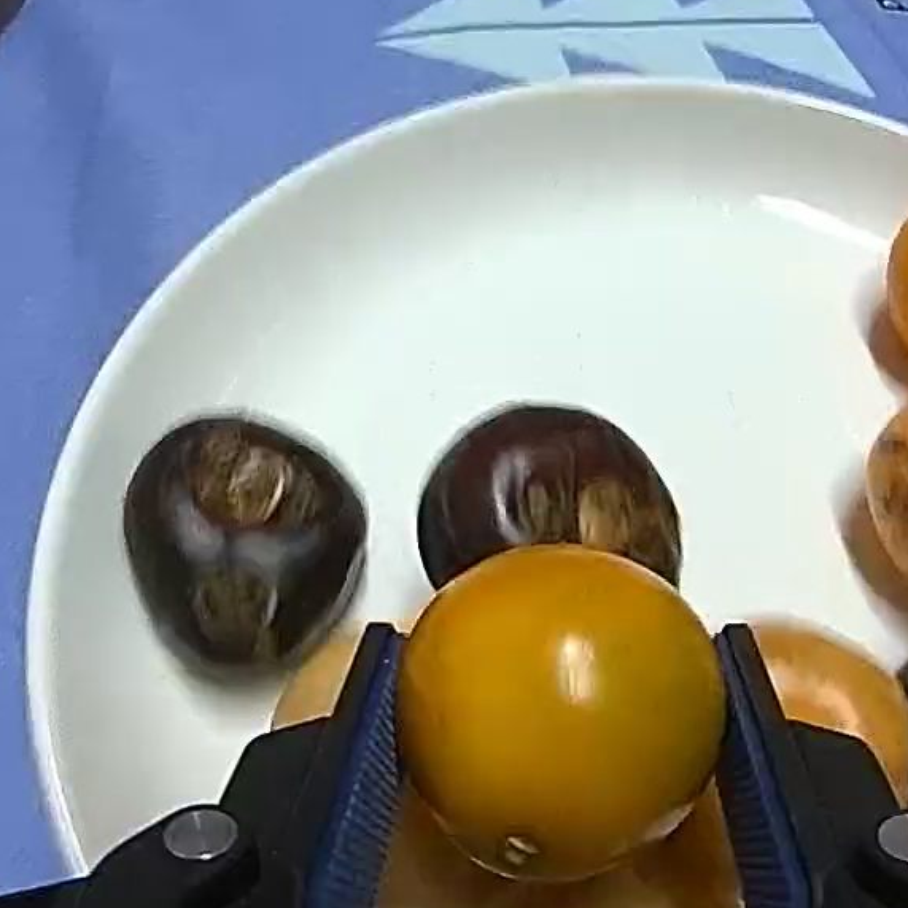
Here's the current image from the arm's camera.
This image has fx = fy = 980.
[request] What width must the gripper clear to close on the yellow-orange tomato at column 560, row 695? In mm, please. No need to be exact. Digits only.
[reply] 35
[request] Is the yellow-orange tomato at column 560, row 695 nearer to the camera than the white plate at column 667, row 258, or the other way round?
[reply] yellow-orange tomato
